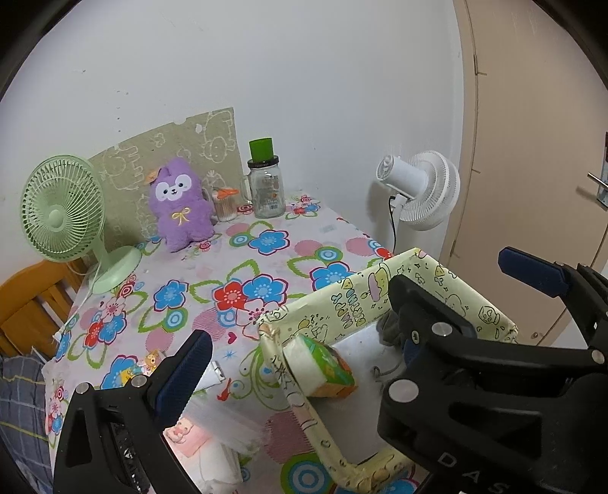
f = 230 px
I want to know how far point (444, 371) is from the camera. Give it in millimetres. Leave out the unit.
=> 52
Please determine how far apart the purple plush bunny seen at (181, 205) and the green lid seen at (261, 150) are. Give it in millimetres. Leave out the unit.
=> 214
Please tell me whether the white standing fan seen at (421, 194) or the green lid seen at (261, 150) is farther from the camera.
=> white standing fan
